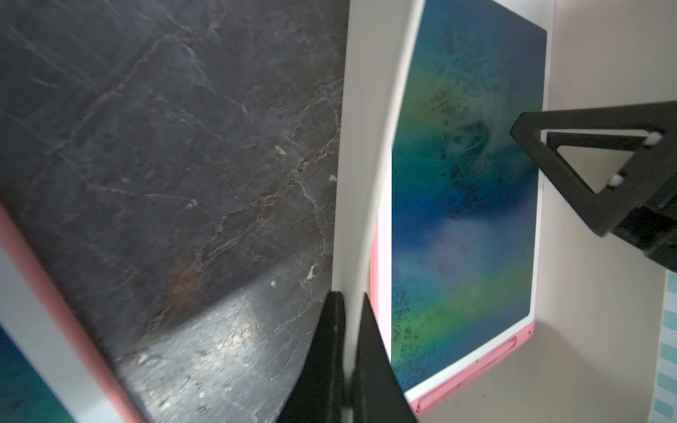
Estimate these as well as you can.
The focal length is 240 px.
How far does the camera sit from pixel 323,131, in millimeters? 123 millimeters.
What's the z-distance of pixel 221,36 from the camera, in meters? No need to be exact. About 0.10 meters.
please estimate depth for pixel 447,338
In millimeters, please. That's 166 millimeters.
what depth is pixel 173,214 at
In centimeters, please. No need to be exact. Its depth is about 9 centimeters.
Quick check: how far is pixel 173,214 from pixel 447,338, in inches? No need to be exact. I'd say 7 inches.
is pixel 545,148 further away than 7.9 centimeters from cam Yes.
